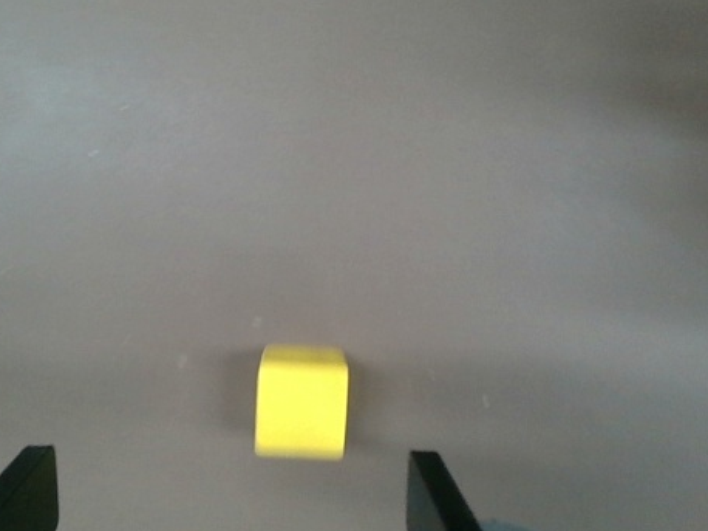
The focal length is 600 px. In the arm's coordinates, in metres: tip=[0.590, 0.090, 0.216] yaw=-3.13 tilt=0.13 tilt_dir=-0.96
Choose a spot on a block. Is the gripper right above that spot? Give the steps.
Block: at (302, 380)
Spot straight below the gripper: (282, 337)
Offset right in the picture: about 0.014 m
Offset up in the picture: about -0.015 m
Picture right, in the arm's axes = (cos(yaw), sin(yaw)) = (cos(-3.13), sin(-3.13)) = (-1.000, -0.012)
Picture up, in the arm's axes = (-sin(yaw), cos(yaw)) = (0.012, -1.000)
Move = offset right * picture right + offset up * picture up = 0.014 * (-1.000, -0.012) + (-0.015) * (0.012, -1.000) = (-0.014, 0.015) m
Goal = tip + move = (0.590, 0.090) + (-0.014, 0.015) = (0.576, 0.105) m
Distance to move = sqrt((-0.014)^2 + 0.015^2) = 0.021 m
Lined up (within 0.02 m)? 0.021 >= 0.02, so no
